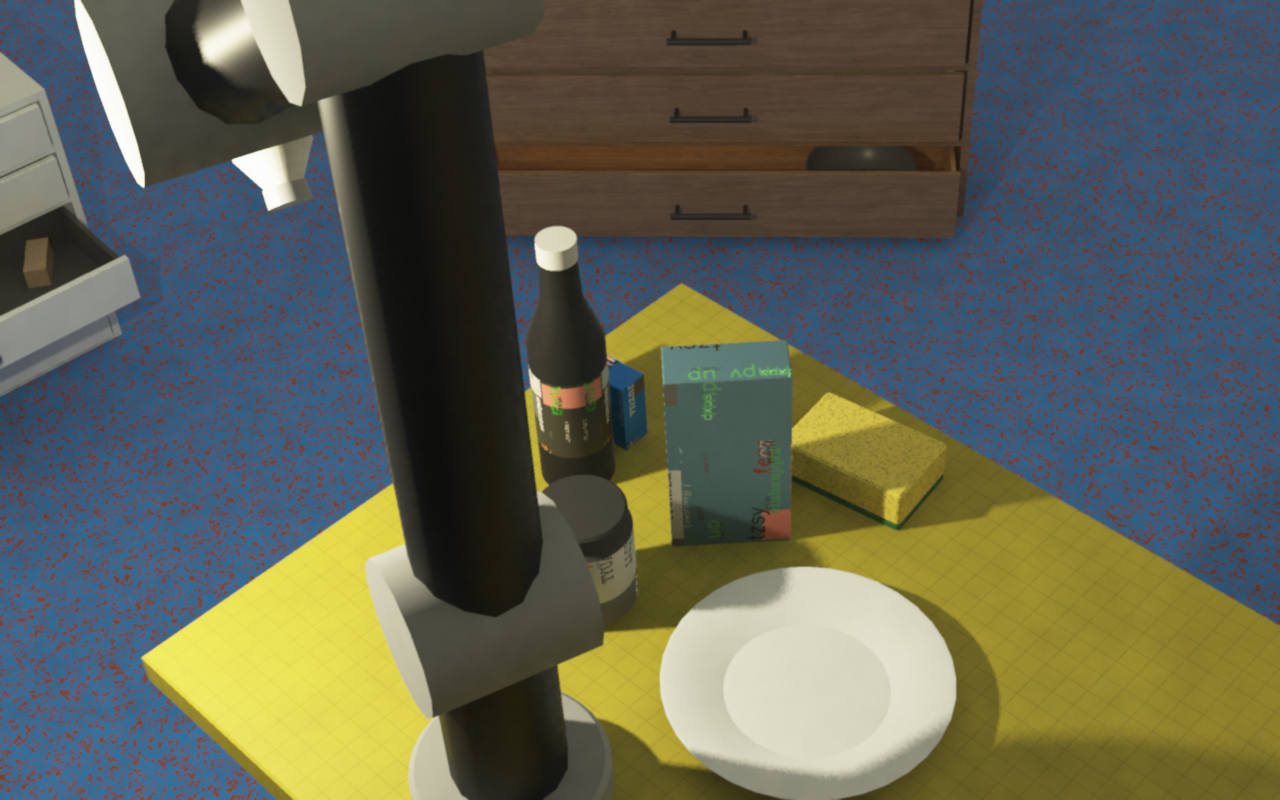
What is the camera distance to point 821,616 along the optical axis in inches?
52.32

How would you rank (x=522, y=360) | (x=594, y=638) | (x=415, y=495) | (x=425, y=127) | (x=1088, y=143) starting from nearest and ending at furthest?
(x=425, y=127), (x=415, y=495), (x=594, y=638), (x=522, y=360), (x=1088, y=143)

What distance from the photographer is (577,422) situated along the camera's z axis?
1389 millimetres

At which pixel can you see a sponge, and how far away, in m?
(865,460), 1.400 m

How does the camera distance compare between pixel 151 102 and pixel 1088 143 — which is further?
pixel 1088 143

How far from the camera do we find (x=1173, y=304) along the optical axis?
301.1cm

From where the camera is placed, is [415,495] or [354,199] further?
[415,495]

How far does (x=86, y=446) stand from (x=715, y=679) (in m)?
1.849

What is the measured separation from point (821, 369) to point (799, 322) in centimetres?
149.5

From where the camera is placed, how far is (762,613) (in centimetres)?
133.0

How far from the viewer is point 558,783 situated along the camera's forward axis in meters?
1.196

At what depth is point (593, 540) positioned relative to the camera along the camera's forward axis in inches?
50.21

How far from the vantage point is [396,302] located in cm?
89.6

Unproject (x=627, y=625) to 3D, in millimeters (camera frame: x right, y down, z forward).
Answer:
(-9, 166, 1340)

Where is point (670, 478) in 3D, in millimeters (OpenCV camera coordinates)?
(22, 58, 1345)

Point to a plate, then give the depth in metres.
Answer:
(808, 683), 1.288 metres

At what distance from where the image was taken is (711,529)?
1.383 m

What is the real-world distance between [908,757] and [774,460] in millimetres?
240

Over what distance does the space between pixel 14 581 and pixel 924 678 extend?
1796 mm
